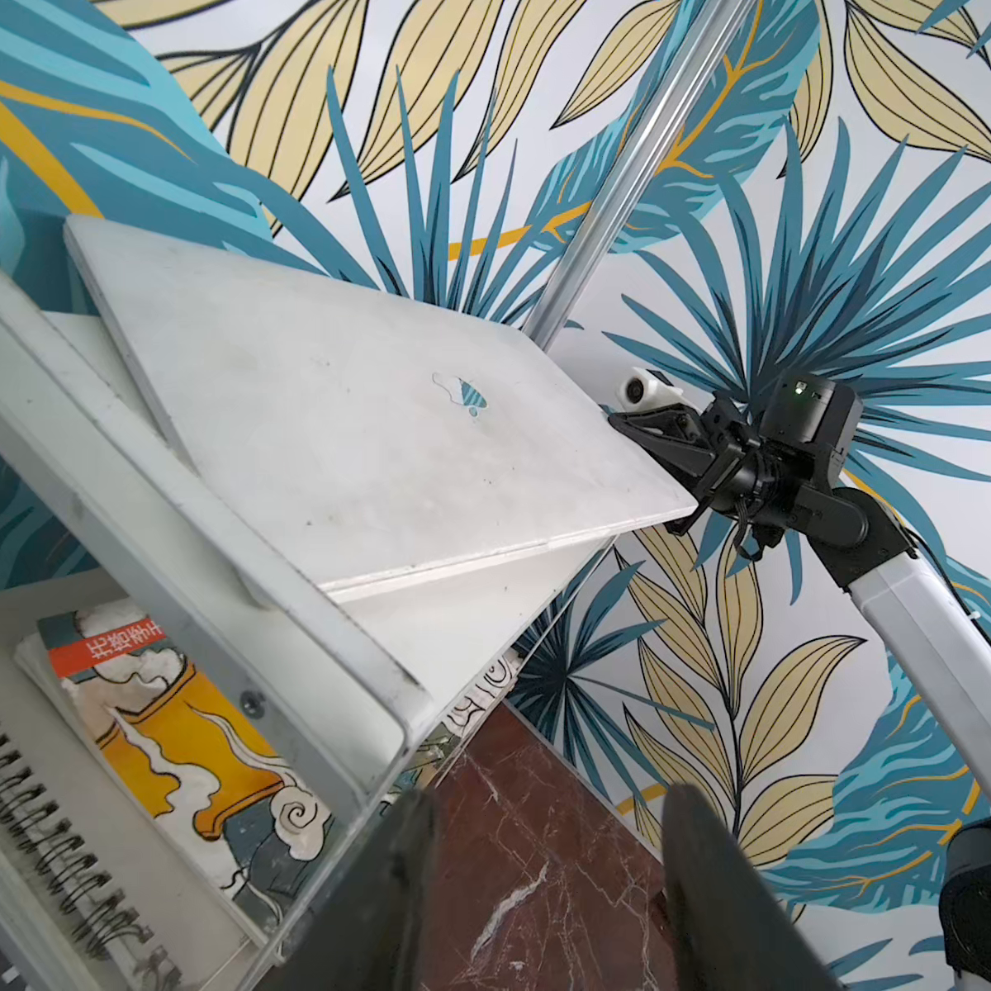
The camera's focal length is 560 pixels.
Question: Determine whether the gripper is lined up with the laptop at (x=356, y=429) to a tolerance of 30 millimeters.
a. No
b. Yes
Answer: a.

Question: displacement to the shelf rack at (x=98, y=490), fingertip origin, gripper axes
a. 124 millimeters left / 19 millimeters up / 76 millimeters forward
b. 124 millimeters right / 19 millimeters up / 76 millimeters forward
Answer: a.

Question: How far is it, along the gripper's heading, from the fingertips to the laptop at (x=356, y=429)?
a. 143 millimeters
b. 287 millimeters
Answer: a.

